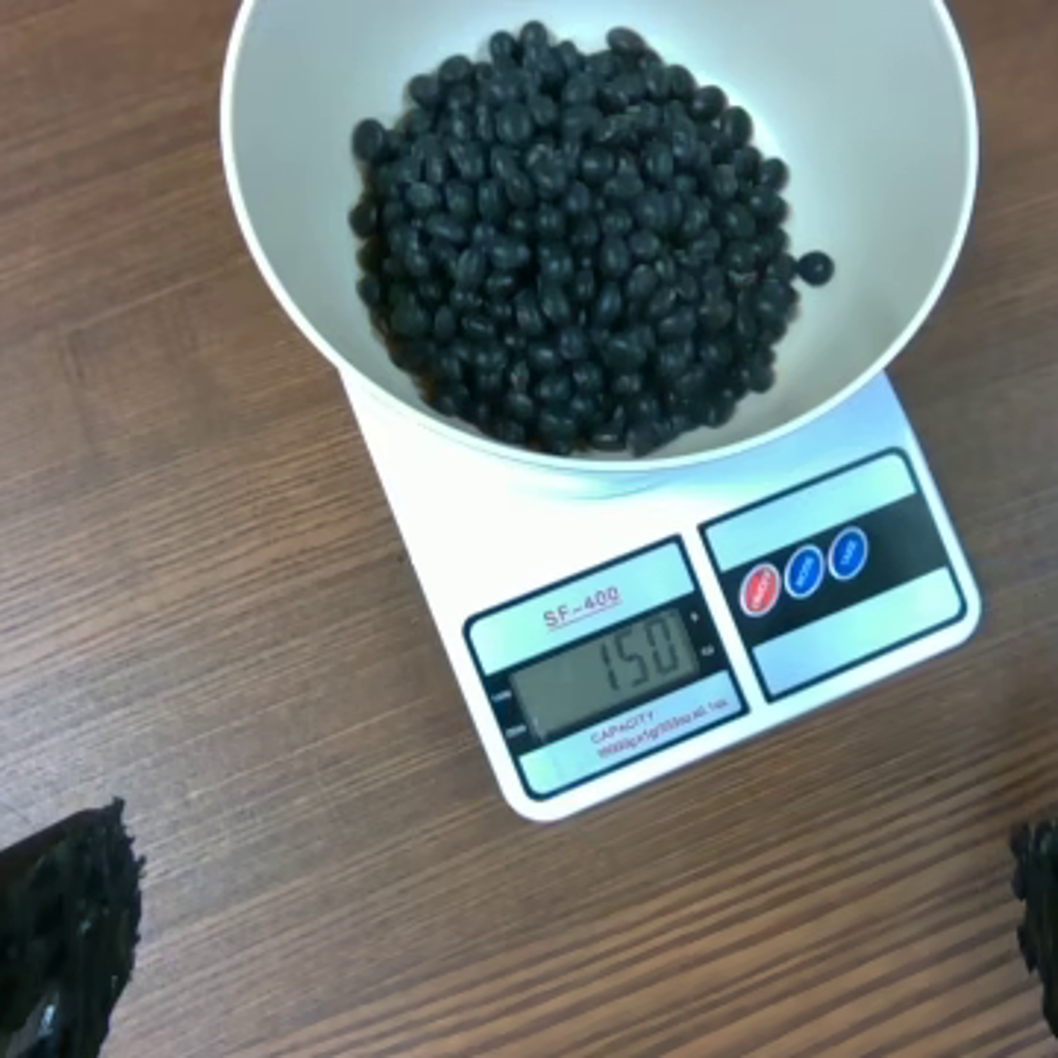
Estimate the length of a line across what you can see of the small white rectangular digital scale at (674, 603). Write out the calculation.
Real span ≈ 15.1 cm
Edges: (432, 611), (907, 421)
Span in the image = √((907 - 432)² + (611 - 421)²) = 512 px
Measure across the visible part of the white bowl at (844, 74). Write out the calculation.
Real span ≈ 15.5 cm
Edges: (245, 236), (962, 236)
Span in the image = 962 - 245 = 717 px
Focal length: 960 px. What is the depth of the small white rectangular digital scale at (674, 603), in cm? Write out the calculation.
Depth = focal length × real span / span in the image = 960 × 15.1 / 512 = 28.3 cm
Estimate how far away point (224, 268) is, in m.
0.305
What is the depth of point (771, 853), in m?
0.284
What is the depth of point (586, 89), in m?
0.261
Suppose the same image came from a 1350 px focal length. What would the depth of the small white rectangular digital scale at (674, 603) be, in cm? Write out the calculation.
Depth = focal length × real span / span in the image = 1350 × 15.1 / 512 = 39.8 cm
